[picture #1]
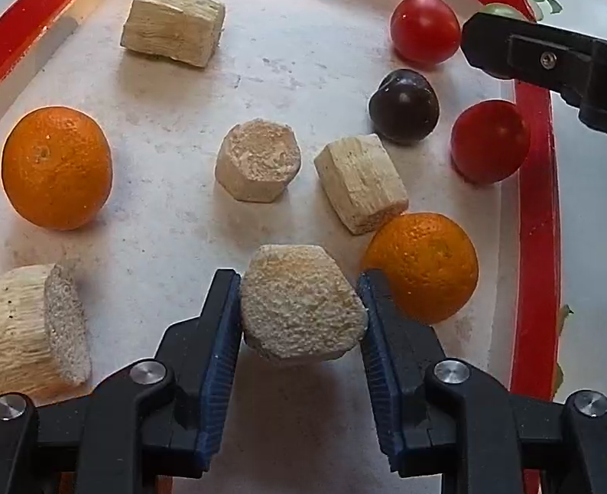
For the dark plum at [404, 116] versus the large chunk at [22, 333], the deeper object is the dark plum.
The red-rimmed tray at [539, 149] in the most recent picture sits 7 in from the camera.
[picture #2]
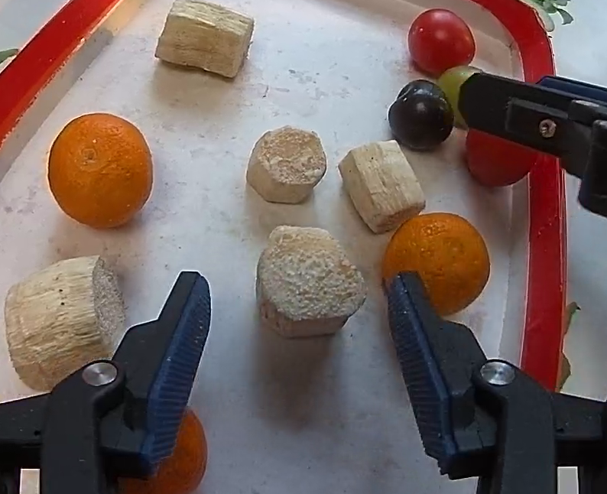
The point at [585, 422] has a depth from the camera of 3 in.
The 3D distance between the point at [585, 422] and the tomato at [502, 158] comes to 5 in.
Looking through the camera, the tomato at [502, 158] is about 7 in away.
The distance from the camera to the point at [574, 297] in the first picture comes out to 7 in.
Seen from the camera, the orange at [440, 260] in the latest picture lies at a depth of 5 in.
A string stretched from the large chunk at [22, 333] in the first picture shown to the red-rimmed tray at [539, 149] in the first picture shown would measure 7 in.
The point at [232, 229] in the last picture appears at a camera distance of 6 in.
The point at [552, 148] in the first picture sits 6 in from the camera.
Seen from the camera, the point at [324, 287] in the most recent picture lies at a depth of 5 in.
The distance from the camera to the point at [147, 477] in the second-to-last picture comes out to 3 in.
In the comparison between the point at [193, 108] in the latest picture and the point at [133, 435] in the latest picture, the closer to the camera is the point at [133, 435] in the latest picture.
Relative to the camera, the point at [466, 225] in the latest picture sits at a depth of 6 in.
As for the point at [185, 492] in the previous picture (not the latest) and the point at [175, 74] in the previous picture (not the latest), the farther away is the point at [175, 74] in the previous picture (not the latest).
